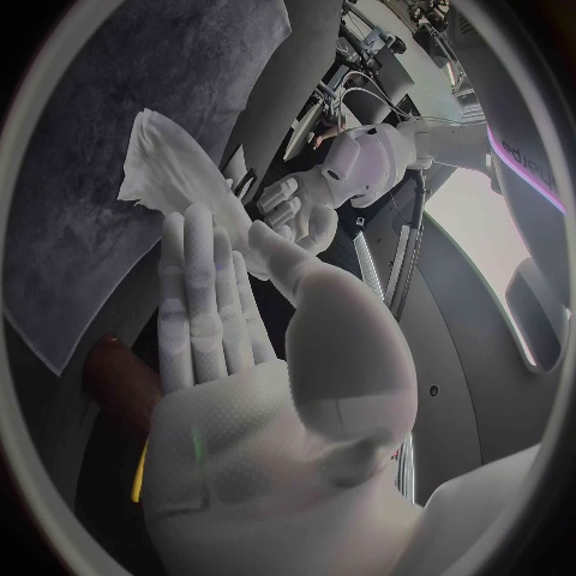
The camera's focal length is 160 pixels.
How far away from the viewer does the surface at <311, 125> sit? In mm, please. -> Close to 1375 mm.
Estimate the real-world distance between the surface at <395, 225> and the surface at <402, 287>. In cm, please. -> It comes to 201.4 cm.
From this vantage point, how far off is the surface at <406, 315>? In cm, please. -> Around 137.5 cm.
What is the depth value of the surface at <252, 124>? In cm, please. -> 25.9 cm from the camera.
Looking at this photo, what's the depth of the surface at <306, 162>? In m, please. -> Somewhere near 2.168 m.
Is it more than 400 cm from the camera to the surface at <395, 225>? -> No.
